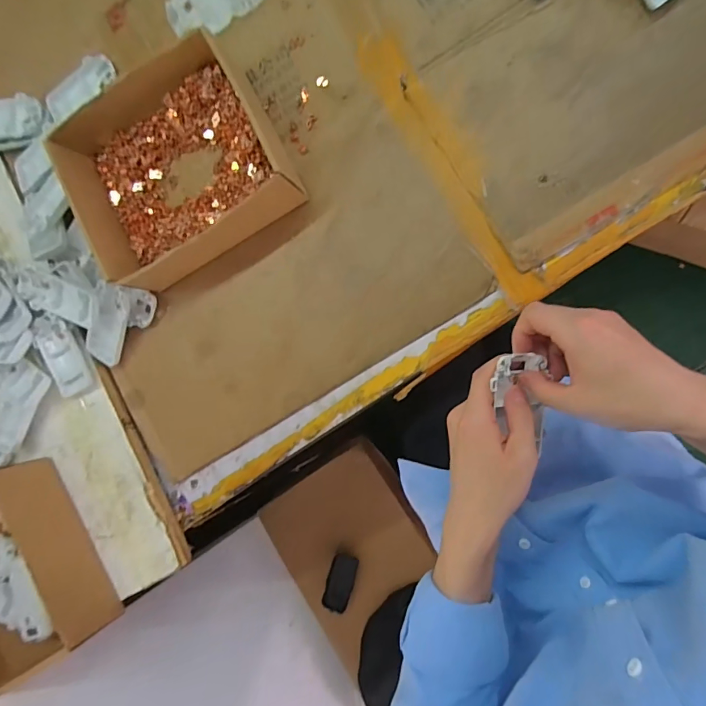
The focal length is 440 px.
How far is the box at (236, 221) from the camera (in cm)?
45.8
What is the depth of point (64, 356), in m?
0.50
